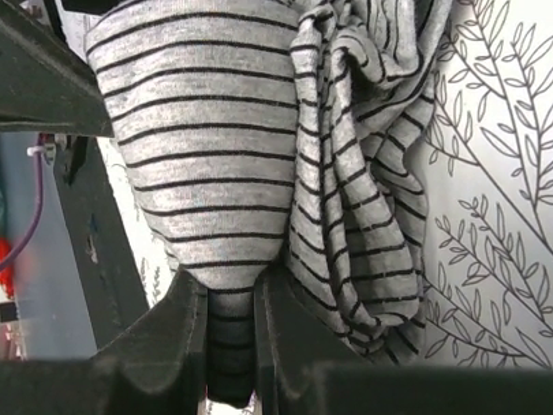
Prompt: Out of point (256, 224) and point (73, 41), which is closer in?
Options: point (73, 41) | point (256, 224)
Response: point (256, 224)

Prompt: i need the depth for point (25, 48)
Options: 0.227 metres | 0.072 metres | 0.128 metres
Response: 0.128 metres

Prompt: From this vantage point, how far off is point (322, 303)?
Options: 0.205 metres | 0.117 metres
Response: 0.117 metres

